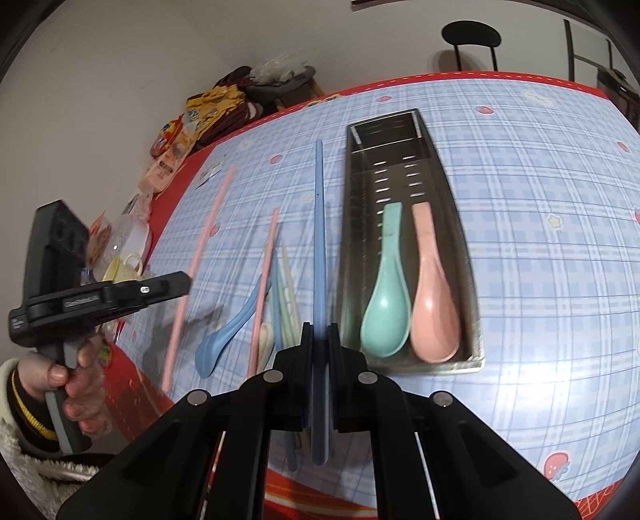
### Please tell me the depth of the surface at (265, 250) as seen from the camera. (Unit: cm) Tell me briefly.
The surface at (265, 250) lies at roughly 29.1 centimetres from the camera.

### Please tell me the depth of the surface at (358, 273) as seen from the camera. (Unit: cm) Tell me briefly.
The camera is separated from the surface at (358, 273) by 20.4 centimetres.

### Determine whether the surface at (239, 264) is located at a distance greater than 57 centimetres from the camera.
no

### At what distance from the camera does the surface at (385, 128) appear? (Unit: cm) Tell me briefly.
The depth of the surface at (385, 128) is 26.8 centimetres.

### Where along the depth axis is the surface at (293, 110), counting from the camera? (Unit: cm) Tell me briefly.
The surface at (293, 110) sits 49.3 centimetres from the camera.

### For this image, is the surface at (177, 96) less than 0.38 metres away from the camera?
no

